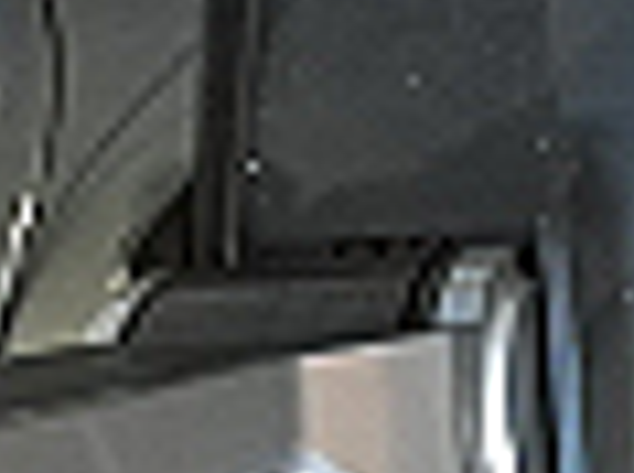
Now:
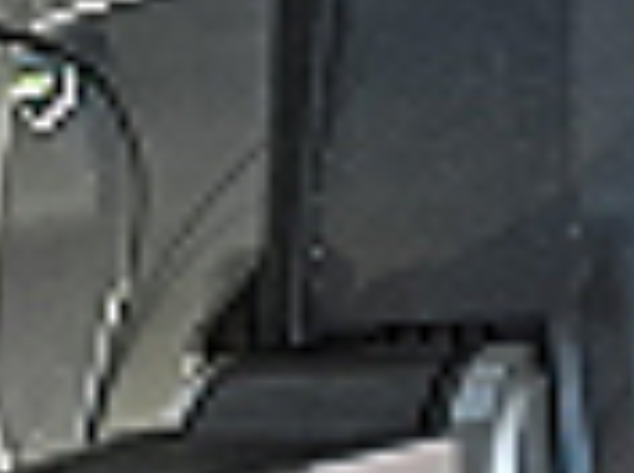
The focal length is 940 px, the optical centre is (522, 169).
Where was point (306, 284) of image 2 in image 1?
[243, 201]
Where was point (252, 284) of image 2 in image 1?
[185, 198]
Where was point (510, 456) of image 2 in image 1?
[500, 361]
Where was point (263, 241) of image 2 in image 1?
[197, 153]
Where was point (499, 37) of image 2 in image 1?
out of view
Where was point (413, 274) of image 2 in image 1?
[367, 186]
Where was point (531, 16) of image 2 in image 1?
out of view
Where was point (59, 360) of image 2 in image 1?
out of view
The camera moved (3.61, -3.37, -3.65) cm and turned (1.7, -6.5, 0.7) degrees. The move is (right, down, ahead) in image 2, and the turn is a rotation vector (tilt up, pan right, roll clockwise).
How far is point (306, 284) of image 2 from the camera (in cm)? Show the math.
Match in image 1: (243, 201)
Lens distortion: small
With the camera's turn undone = (243, 201) rotated by (-1.7, 6.5, -0.7) degrees = (356, 230)
Disparity in y = 230 - 284 = -54 px
Pixels from centre = 230 - 169 = 61 px
Depth = (focal length * move down - pixels from centre * move ahead) / disparity = (940 * (-3.37) - 61 * (-3.65)) / (-54) = (-3167.8 - (-222.65)) / (-54) = -2945.15 / (-54) = 54.5 cm
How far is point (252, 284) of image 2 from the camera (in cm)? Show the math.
Match in image 1: (185, 198)
Lens distortion: small
With the camera's turn undone = (185, 198) rotated by (-1.7, 6.5, -0.7) degrees = (301, 228)
Disparity in y = 228 - 284 = -56 px
Pixels from centre = 228 - 169 = 59 px
Depth = (focal length * move down - pixels from centre * move ahead) / disparity = (940 * (-3.37) - 59 * (-3.65)) / (-56) = (-3167.8 - (-215.35)) / (-56) = -2952.45 / (-56) = 52.7 cm
